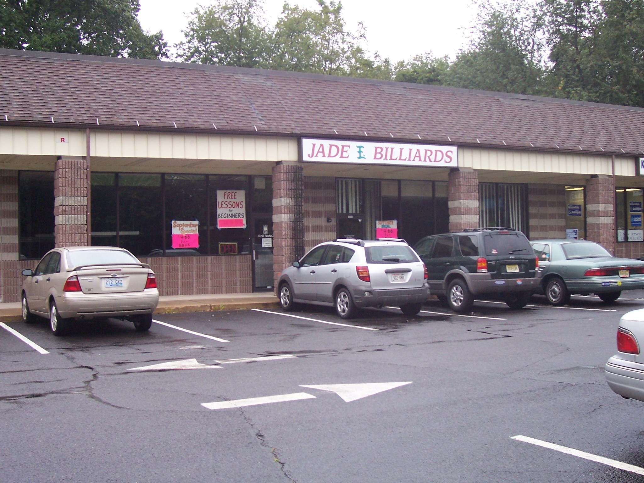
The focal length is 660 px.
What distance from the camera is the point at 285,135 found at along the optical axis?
16.3m

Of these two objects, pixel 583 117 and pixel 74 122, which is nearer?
pixel 74 122

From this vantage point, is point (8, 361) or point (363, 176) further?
point (363, 176)

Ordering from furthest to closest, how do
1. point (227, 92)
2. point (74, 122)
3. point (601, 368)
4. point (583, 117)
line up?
point (583, 117), point (227, 92), point (74, 122), point (601, 368)

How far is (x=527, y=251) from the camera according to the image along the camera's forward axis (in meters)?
14.7

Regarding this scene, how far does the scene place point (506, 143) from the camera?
18859 millimetres

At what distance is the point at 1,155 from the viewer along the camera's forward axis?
568 inches

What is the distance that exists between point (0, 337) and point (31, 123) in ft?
16.5

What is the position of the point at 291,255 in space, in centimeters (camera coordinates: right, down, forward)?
(-79, 36, 1678)

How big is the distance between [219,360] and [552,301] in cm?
963

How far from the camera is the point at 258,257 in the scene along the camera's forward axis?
19.1 metres

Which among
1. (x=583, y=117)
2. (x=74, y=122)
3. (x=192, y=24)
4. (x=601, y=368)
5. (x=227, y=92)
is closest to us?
(x=601, y=368)

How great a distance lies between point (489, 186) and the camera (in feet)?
74.3

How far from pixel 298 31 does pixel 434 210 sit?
108 feet

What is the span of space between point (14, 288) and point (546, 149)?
15064mm

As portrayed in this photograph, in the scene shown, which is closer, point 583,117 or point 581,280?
point 581,280

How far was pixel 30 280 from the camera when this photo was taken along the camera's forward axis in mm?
12688

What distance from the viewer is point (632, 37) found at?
34.2 metres

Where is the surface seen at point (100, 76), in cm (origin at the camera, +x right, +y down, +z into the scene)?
(-552, -410, 1641)

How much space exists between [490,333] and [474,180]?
27.3 ft

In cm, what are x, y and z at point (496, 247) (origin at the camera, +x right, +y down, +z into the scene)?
(383, 12, 1445)

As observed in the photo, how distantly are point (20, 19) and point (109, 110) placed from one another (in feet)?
58.9

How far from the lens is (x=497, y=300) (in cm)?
1705
